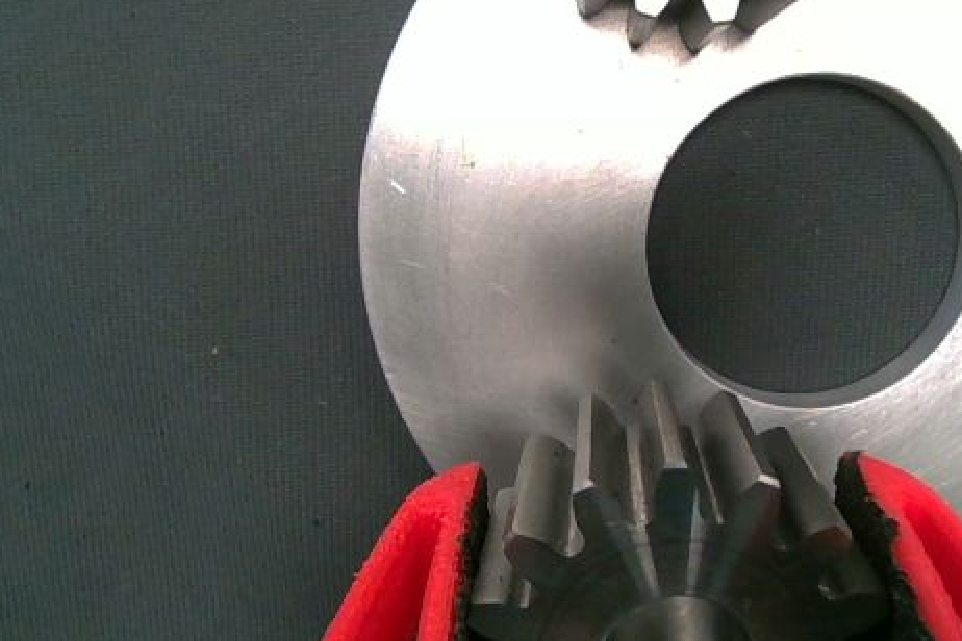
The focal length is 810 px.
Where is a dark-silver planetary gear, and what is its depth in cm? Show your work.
Location: (675, 581)
Endpoints: (475, 584), (879, 584)
Size in pixels = 879 − 475 = 404 px
Actual size ≈ 4.0 cm
Depth = focal length × actual size ÷ size in pixels = 810 × 4.0 ÷ 404 = 8.0 cm
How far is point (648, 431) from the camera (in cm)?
8.9
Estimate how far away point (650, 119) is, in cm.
11.7
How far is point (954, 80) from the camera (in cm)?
11.6
